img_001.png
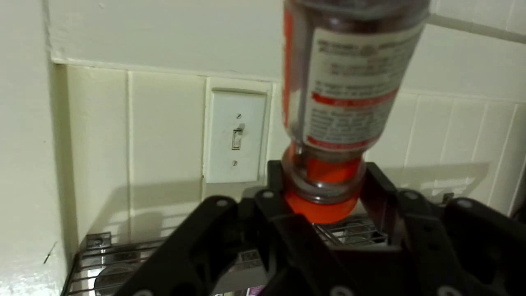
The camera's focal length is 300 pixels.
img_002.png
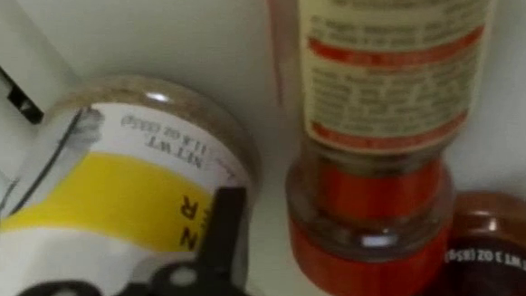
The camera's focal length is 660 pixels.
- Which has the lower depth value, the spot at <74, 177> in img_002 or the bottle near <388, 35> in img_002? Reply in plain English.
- Between the bottle near <388, 35> in img_002 and the spot at <74, 177> in img_002, the nearer to the camera turns out to be the bottle near <388, 35> in img_002.
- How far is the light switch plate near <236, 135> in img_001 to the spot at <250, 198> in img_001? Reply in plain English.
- In the real scene, the light switch plate near <236, 135> in img_001 and the spot at <250, 198> in img_001 are separated by 0.239m, point to point.
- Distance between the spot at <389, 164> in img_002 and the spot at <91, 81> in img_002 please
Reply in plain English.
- The estimated distance from the spot at <91, 81> in img_002 to the spot at <389, 164> in img_002 is 0.090m.
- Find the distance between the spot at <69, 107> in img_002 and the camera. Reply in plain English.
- The depth of the spot at <69, 107> in img_002 is 0.177m.
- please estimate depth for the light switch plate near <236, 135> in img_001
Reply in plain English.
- The light switch plate near <236, 135> in img_001 appears at a camera distance of 0.366m.
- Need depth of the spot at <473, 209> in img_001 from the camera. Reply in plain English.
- In camera coordinates, the spot at <473, 209> in img_001 has a depth of 0.113m.
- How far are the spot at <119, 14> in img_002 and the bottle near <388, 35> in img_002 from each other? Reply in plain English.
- distance from the spot at <119, 14> in img_002 to the bottle near <388, 35> in img_002 is roughly 0.087m
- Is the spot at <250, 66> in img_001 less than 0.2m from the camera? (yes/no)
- No.
